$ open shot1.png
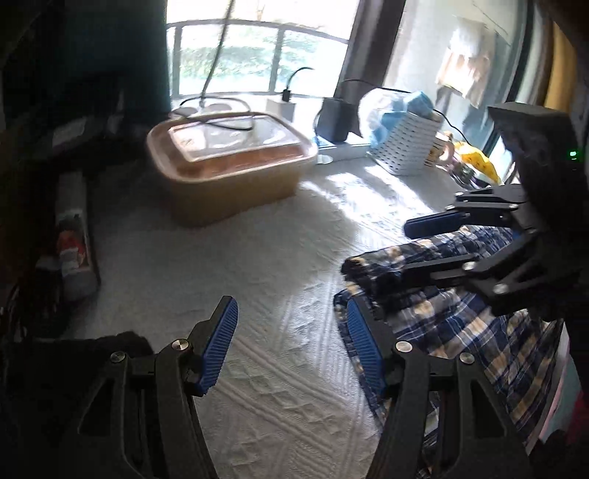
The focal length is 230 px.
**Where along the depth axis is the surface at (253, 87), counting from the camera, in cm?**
Roughly 149.6cm.

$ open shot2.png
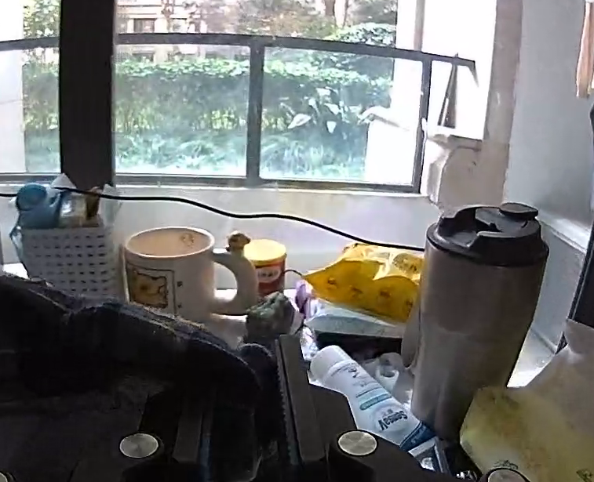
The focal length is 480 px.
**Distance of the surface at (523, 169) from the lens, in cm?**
Roughly 196.8cm.

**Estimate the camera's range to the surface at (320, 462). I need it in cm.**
Roughly 7.4cm.

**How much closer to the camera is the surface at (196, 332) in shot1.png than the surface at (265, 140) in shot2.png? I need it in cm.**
200.4cm.

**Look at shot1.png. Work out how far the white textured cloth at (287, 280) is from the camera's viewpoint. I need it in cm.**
Roughly 17.5cm.

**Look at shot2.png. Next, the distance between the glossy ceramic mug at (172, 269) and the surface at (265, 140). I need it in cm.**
Roughly 169.7cm.

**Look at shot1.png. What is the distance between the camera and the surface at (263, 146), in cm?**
Roughly 19.4cm.

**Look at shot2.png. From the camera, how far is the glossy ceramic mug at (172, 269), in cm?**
Roughly 45.7cm.

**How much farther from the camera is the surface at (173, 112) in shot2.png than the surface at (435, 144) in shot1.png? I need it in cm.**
162.8cm.

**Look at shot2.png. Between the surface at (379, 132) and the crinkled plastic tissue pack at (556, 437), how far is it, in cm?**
Roughly 202.8cm.

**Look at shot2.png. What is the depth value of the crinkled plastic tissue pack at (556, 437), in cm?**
Roughly 24.4cm.

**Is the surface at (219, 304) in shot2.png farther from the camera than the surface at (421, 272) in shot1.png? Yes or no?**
Yes.

